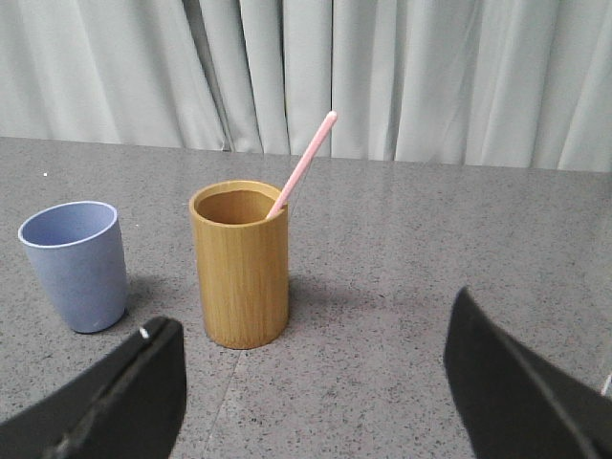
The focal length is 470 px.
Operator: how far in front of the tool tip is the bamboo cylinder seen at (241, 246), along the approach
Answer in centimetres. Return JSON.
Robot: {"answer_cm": 23.7}
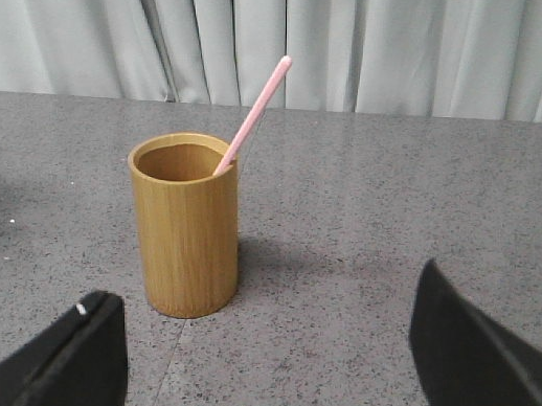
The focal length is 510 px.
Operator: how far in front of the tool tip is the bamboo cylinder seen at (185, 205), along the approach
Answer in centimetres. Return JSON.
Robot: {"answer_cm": 23.8}
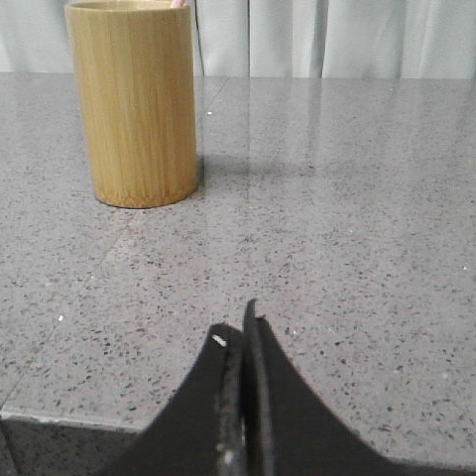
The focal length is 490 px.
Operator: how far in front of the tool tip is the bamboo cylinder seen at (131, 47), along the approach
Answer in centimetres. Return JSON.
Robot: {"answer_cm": 21.9}
